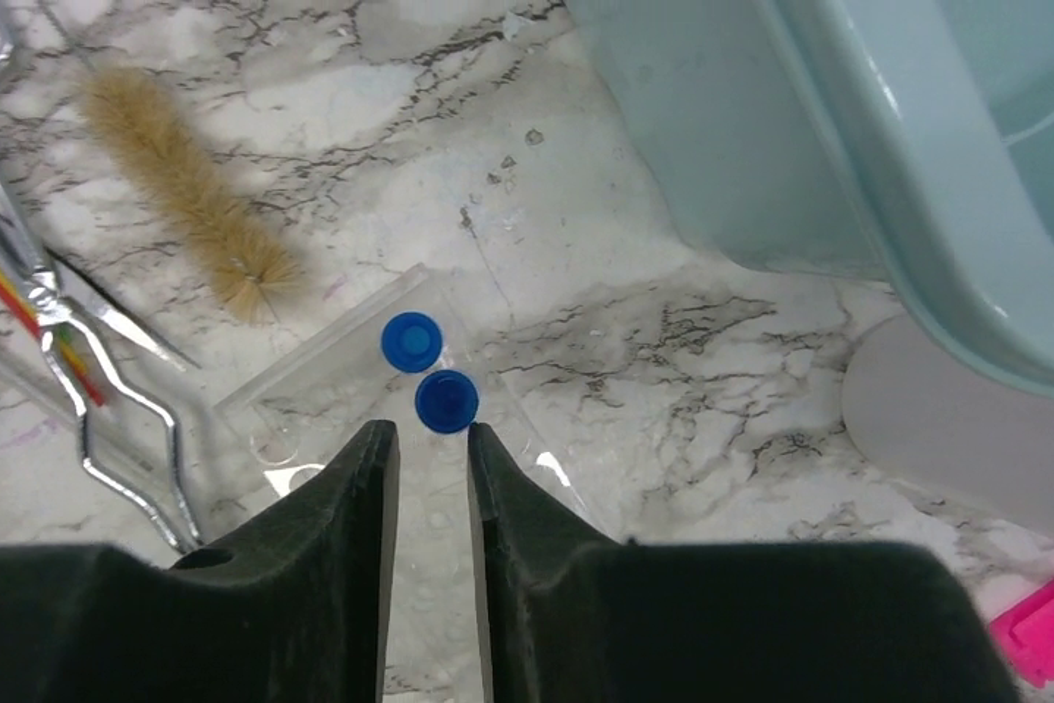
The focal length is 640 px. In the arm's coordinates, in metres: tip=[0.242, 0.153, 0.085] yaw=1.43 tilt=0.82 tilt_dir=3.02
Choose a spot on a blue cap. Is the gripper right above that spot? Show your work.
Blue cap: at (447, 399)
Where the gripper would land: (444, 400)
Gap right in the image ≈ 0.005 m
Gap up in the image ≈ 0.011 m
Image right, in the arm's axes = (cos(yaw), sin(yaw)) = (cos(1.43), sin(1.43)) = (0.140, 0.990)
Image up, in the arm's axes = (-sin(yaw), cos(yaw)) = (-0.990, 0.140)
Move = gap right · image right + gap up · image up = 0.005 · (0.140, 0.990) + 0.011 · (-0.990, 0.140) = (-0.010, 0.006) m
New position = tip + move = (0.242, 0.153) + (-0.010, 0.006) = (0.232, 0.159) m
Length of the move = √((-0.010)² + 0.006²) = 0.012 m
Lined up (within 0.02 m)? 0.012 < 0.02, so yes
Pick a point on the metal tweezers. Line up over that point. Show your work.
Metal tweezers: at (16, 250)
Where the gripper would land: (444, 400)
Gap right in the image ≈ -0.144 m
Gap up in the image ≈ 0.052 m
Image right, in the arm's axes = (cos(yaw), sin(yaw)) = (cos(1.43), sin(1.43)) = (0.140, 0.990)
Image up, in the arm's axes = (-sin(yaw), cos(yaw)) = (-0.990, 0.140)
Move = gap right · image right + gap up · image up = -0.144 · (0.140, 0.990) + 0.052 · (-0.990, 0.140) = (-0.072, -0.135) m
New position = tip + move = (0.242, 0.153) + (-0.072, -0.135) = (0.170, 0.018) m
Length of the move = √((-0.072)² + (-0.135)²) = 0.153 m
Lined up before moving (within 0.02 m)? 0.153 ≥ 0.02, so no
